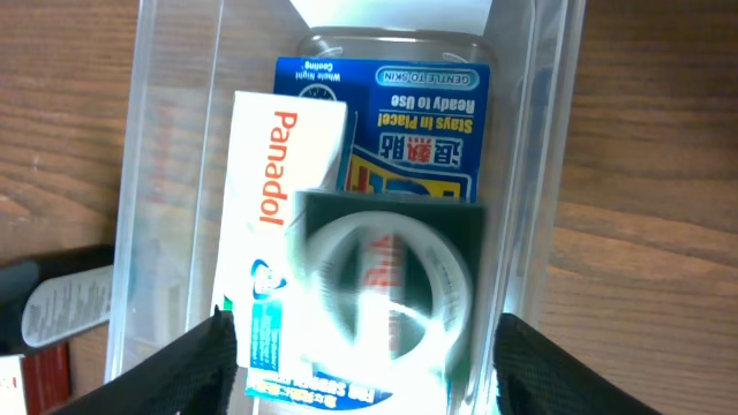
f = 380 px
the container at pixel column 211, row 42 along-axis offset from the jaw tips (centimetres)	8.4
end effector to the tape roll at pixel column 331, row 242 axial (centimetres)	5.8
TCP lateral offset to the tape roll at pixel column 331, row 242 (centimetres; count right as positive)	-1.4
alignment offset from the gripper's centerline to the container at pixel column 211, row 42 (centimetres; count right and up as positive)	-6.0, 6.9
